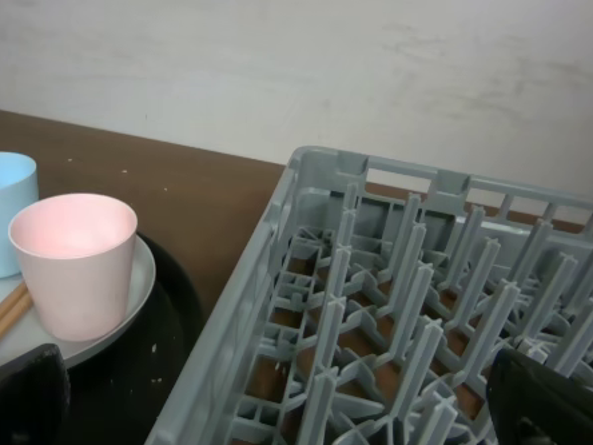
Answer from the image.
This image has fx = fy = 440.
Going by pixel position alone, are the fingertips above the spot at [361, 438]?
yes
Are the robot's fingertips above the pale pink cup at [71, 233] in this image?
no
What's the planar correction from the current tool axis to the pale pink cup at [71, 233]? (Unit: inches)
left by 5.8, down by 2.9
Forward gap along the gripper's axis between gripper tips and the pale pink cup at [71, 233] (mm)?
206
